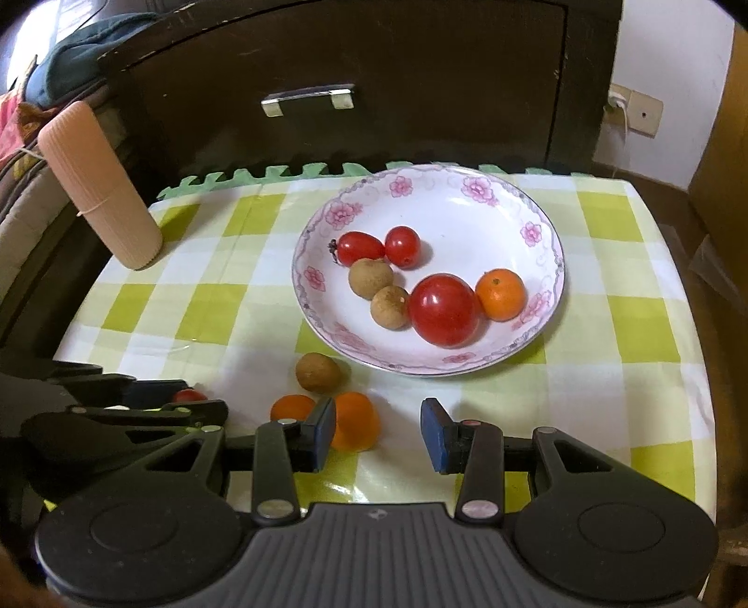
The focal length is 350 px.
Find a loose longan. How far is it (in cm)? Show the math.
Location: (318, 371)
Edges: (296, 364), (340, 383)
Size in pixels = √((340 − 296)² + (383 − 364)²) = 48 px
Real size ≈ 2.9 cm
Distance = focal length × real size / size in pixels = 350 × 2.9 / 48 = 21.1 cm
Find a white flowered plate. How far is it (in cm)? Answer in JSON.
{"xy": [458, 215], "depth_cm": 26.8}
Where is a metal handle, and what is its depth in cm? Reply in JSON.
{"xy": [341, 99], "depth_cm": 26.5}
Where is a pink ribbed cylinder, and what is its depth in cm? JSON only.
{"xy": [100, 186], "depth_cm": 21.9}
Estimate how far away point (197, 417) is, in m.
0.168
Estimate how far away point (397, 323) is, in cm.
21.6
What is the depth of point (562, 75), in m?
0.207
